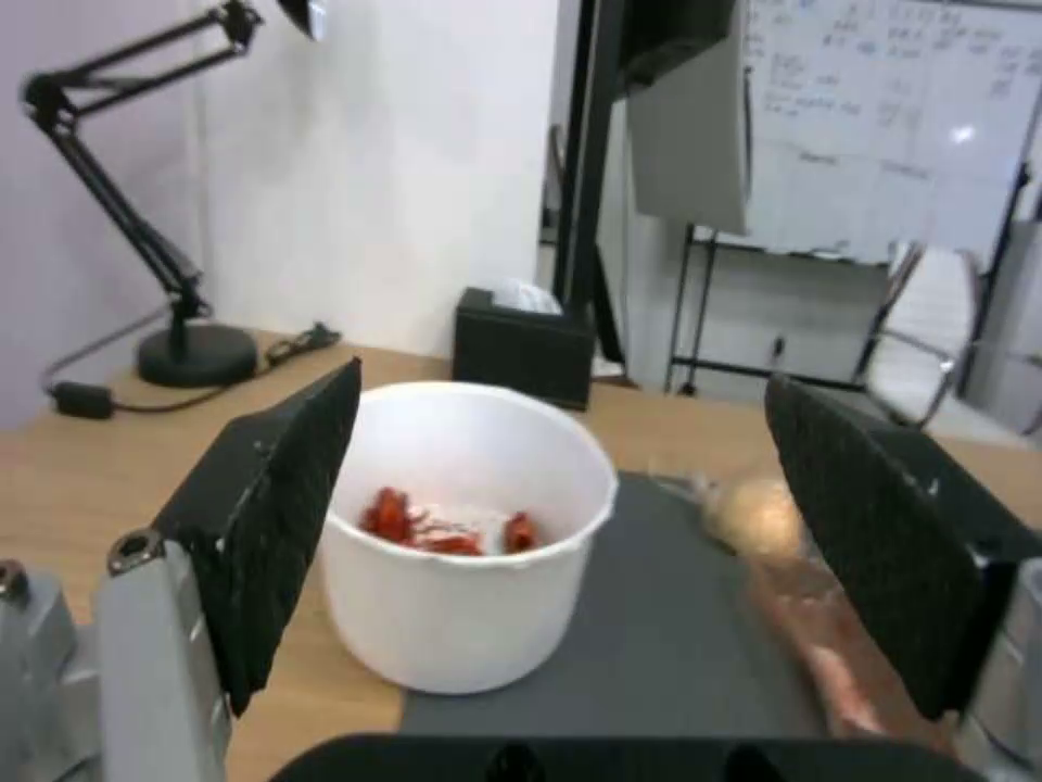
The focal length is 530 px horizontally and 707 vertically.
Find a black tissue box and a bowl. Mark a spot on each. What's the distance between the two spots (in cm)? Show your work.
Black tissue box: at (537, 354), depth ≈ 74.2 cm
Bowl: at (454, 626), depth ≈ 31.7 cm
Gap in the image plane ≈ 16.0 cm
Depth gap = 74.2 − 31.7 = 42.5 cm
Total distance = √(gap in the image plane² + depth gap²) = √(16.0² + 42.5²) = 45.4 cm
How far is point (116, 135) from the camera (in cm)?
76.4
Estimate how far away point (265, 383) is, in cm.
70.2
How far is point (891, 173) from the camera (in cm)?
271.1
